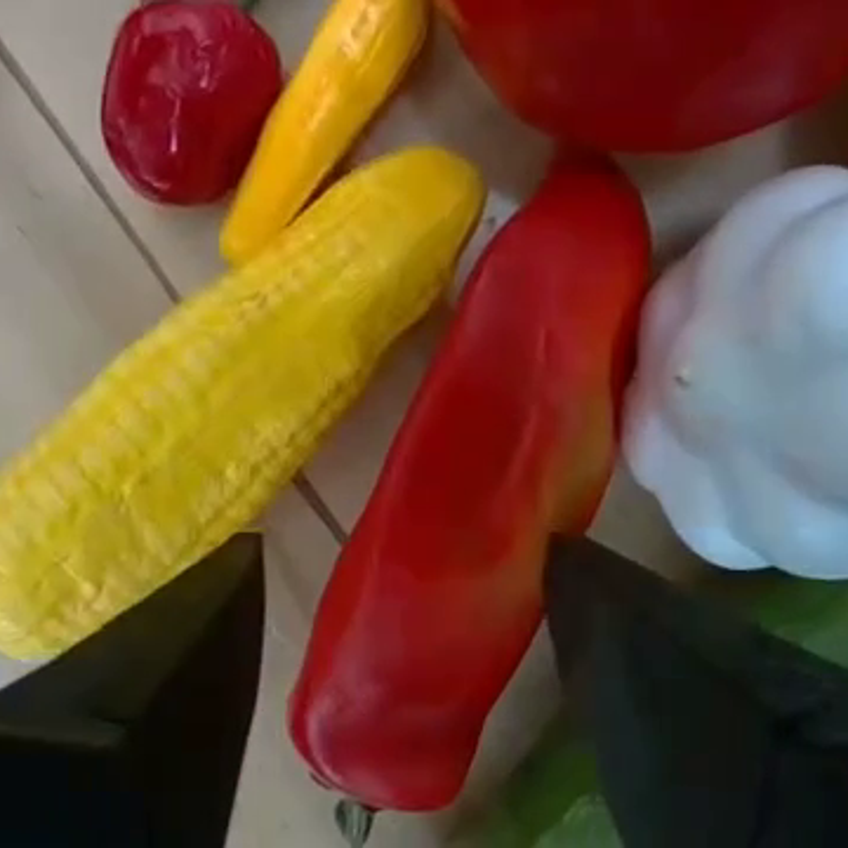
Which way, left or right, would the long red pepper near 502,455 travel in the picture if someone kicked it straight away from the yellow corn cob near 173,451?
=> Right.
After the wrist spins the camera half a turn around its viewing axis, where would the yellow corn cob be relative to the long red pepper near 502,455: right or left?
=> Right.
